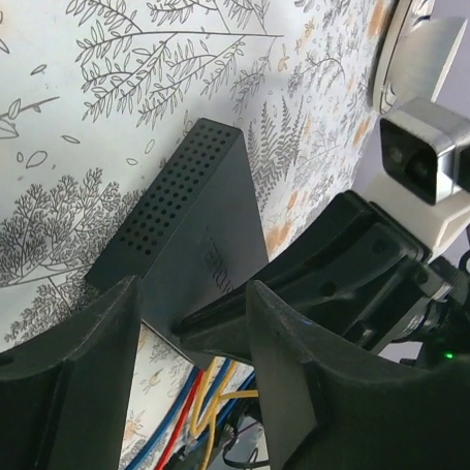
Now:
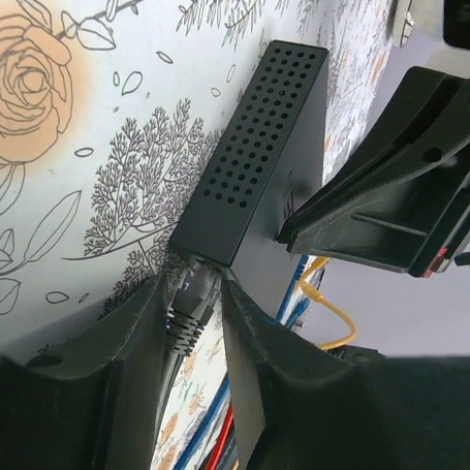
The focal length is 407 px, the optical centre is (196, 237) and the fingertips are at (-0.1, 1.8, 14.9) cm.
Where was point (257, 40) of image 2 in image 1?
[180, 120]
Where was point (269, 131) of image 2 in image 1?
[181, 193]
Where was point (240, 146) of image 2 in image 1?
[156, 204]
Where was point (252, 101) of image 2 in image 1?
[173, 167]
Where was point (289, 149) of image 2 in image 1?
[199, 209]
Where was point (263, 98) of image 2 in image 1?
[183, 165]
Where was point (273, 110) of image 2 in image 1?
[188, 176]
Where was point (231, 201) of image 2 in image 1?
[139, 249]
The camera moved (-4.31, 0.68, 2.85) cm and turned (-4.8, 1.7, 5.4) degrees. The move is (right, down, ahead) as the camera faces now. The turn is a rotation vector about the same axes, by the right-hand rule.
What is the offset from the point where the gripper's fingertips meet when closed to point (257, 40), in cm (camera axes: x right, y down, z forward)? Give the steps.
In image 1: (180, 120)
Lens distortion: small
Corrected for the turn = (180, 120) rotated by (4.8, -1.7, -5.4) degrees = (154, 85)
Disparity in x = 154 - 257 = -103 px
Pixels from centre = 154 - 196 = -42 px
Depth = (focal length × move right - pixels from centre × move ahead) / disparity = (407 × (-4.31) - (-42) × 2.85) / (-103) = (-1754.17 - (-119.7)) / (-103) = -1634.47 / (-103) = 15.9 cm
Right of the camera = (x - centre x) × depth / focal length = (257 - 196) × 15.9 / 407 = 2.4 cm
Down from the camera = (y - centre y) × depth / focal length = (40 - 237) × 15.9 / 407 = -7.7 cm
Offset = (right, down, depth) - fingertips = (2.4, -7.7, 15.9) - (-0.1, 1.8, 14.9) = (2.5, -9.5, 1.0) cm
Would closing now pinch that exact spot? no
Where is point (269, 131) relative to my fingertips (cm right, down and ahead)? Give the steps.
In image 1: (181, 193)
Lens distortion: small
Corrected for the turn = (181, 193) rotated by (4.8, -1.7, -5.4) degrees = (163, 160)
Disparity in x = 163 - 269 = -106 px
Pixels from centre = 163 - 196 = -33 px
Depth = (focal length × move right - pixels from centre × move ahead) / disparity = (407 × (-4.31) - (-33) × 2.85) / (-106) = (-1754.17 - (-94.05)) / (-106) = -1660.12 / (-106) = 15.7 cm
Right of the camera = (x - centre x) × depth / focal length = (269 - 196) × 15.7 / 407 = 2.8 cm
Down from the camera = (y - centre y) × depth / focal length = (131 - 237) × 15.7 / 407 = -4.1 cm
Offset = (right, down, depth) - fingertips = (2.8, -4.1, 15.7) - (-0.1, 1.8, 14.9) = (2.9, -5.9, 0.8) cm
Would closing now pinch that exact spot? no
